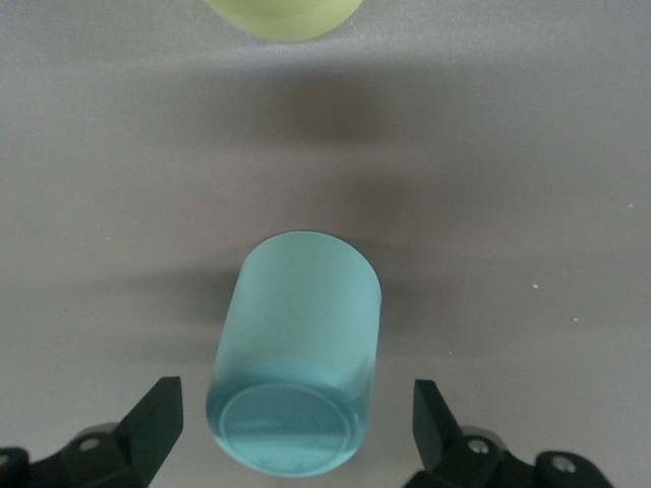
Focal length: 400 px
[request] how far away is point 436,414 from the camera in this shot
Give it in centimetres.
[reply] The camera is 12.2 cm from point 436,414.
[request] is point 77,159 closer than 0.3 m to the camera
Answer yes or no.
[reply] Yes
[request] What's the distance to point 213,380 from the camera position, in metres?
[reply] About 0.135 m from the camera.
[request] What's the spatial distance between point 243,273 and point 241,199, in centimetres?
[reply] 3.5 cm or so.
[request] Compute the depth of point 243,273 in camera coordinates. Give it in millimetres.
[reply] It's 183 mm away.
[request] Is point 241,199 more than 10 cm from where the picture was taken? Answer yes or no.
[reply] Yes
